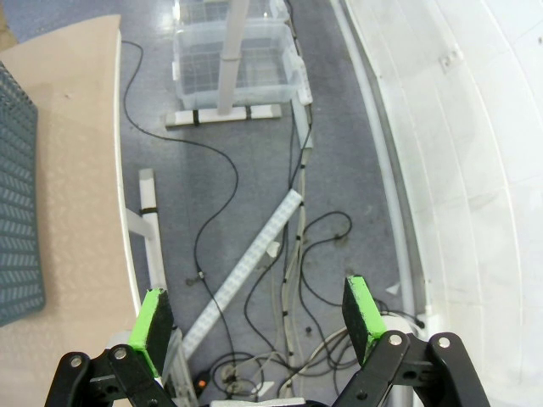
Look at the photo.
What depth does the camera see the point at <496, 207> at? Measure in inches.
32.4 in from the camera.
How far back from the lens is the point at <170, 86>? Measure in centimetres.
Around 125.7 cm.
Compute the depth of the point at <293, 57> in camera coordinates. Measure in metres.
I'd say 1.268 m.
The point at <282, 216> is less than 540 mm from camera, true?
No
